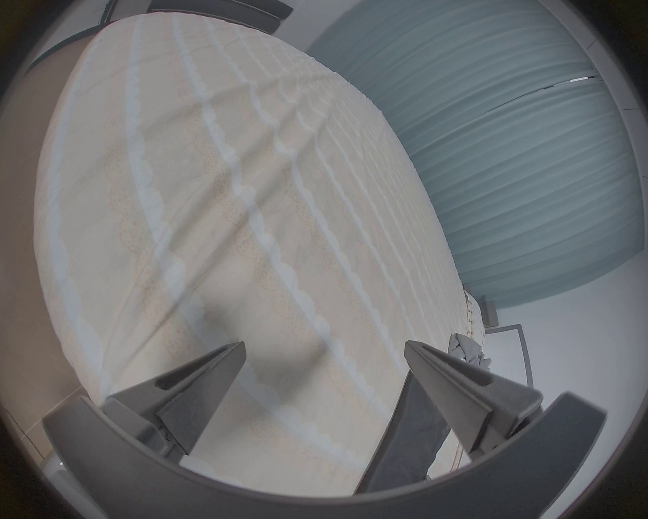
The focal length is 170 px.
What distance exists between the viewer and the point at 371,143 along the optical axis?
17.58 inches

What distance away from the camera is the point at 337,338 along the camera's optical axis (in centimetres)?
16.7

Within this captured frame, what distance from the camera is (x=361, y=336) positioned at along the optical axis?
192 millimetres

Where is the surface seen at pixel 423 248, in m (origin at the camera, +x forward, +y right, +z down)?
(0.492, 0.307, -0.036)

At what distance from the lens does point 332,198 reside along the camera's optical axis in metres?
0.23

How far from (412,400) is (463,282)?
1731mm

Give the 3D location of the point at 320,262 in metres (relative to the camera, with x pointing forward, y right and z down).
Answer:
(0.180, -0.003, 0.002)

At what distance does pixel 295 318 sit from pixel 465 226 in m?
1.66

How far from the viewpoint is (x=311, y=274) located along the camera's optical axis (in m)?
0.17

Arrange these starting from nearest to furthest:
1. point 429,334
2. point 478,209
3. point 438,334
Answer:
point 429,334 → point 438,334 → point 478,209

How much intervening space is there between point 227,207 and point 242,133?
0.10 m

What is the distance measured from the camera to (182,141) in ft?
0.34

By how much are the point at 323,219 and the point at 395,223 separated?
0.754 feet

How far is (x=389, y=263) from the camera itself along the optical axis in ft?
0.95

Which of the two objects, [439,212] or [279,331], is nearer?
[279,331]

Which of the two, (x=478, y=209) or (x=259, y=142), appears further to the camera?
(x=478, y=209)

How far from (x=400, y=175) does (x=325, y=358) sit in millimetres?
634

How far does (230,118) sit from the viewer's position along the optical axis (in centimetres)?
14.3

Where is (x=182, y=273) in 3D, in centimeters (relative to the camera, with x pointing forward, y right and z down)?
(9.2, -8.8, 0.8)

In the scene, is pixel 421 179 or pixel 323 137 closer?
pixel 323 137

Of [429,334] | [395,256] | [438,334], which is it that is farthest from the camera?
[438,334]

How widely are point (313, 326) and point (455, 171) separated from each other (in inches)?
63.27

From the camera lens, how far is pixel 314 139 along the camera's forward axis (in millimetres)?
231
